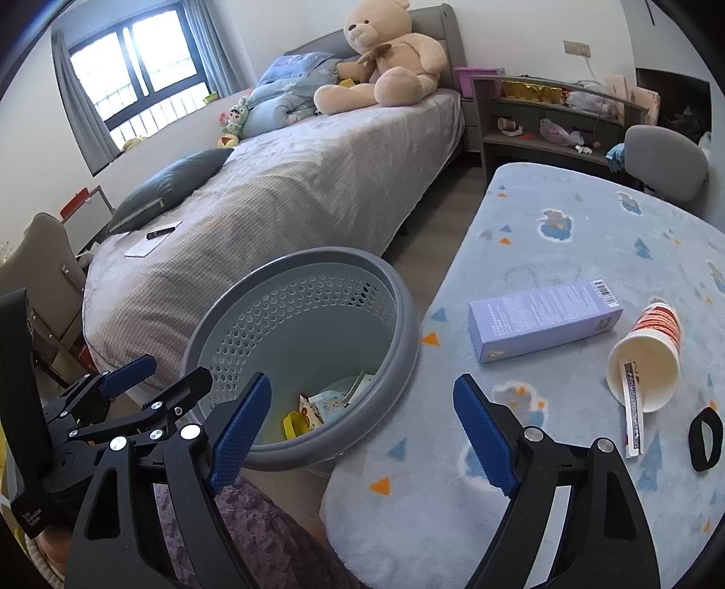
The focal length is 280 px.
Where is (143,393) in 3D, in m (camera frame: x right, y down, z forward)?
(-0.424, 0.173, 0.391)

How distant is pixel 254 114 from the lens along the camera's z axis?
4.405 feet

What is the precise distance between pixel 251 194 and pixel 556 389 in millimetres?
595

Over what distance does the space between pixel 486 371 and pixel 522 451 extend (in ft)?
0.50

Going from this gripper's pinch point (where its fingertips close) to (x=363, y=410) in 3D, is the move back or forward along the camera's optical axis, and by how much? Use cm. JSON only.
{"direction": "forward", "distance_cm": 5.4}

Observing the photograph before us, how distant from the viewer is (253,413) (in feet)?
0.31

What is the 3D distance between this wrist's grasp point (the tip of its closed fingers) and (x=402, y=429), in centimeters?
9.3

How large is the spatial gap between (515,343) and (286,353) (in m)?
0.33

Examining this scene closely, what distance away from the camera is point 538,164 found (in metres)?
0.44

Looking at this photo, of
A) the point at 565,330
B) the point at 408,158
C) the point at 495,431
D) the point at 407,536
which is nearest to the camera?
the point at 495,431

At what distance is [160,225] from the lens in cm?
57.4

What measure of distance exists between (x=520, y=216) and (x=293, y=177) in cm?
47.5

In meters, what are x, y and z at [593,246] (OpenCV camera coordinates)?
(0.300, -0.075, 0.264)

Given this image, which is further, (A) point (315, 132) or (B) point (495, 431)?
(A) point (315, 132)

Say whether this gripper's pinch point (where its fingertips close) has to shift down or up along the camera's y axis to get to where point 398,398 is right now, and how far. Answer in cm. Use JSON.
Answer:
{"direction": "down", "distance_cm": 4.0}

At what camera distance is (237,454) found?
0.08 metres

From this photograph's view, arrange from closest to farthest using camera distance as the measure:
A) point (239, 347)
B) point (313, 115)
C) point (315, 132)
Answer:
point (239, 347) → point (315, 132) → point (313, 115)

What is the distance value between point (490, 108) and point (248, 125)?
1.44 m

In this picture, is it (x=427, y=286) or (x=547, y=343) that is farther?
(x=427, y=286)

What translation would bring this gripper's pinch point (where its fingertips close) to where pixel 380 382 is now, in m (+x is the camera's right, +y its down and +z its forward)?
(0.011, 0.020, 0.065)

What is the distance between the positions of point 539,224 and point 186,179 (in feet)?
2.88

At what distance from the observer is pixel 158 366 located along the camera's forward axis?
0.40m

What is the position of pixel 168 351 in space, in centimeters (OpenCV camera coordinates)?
(-35.9, 8.8, 41.6)

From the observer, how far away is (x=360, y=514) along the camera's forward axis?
6.11 inches

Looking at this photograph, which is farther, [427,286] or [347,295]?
[427,286]

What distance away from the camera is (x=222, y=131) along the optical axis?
4.835 ft

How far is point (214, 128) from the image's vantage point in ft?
4.98
